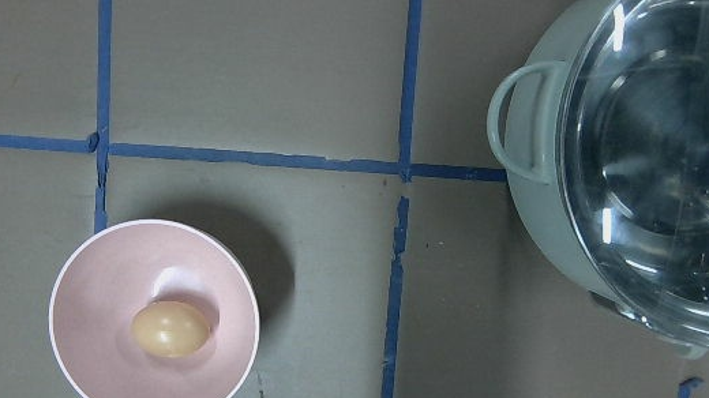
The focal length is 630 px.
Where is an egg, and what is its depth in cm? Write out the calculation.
Pixel: (169, 327)
Edge pixels: (131, 329), (210, 329)
Size in the image = 210 - 131 = 79 px
Real size ≈ 6.0 cm
Depth = focal length · real size / size in the image = 630 · 6.0 / 79 = 47.8 cm
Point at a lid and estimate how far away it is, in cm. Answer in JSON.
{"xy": [676, 153], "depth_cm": 44.8}
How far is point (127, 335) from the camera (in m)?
0.506
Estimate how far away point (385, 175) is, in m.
0.498
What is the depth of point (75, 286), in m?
0.458
